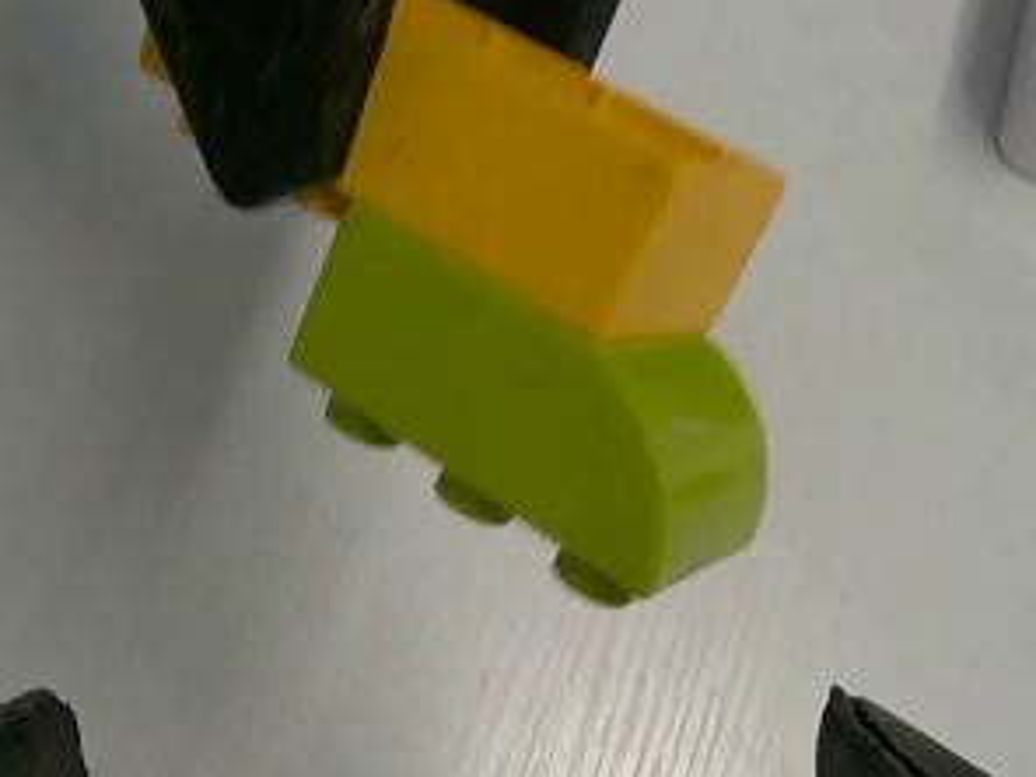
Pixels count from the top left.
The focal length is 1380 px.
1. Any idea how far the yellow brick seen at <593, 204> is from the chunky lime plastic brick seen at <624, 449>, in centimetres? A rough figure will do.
They're about 2 cm apart.
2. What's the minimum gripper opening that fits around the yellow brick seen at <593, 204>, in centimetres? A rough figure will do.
It's about 2 cm across.
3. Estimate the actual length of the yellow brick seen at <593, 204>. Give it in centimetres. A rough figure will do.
Around 4 cm, longest side.
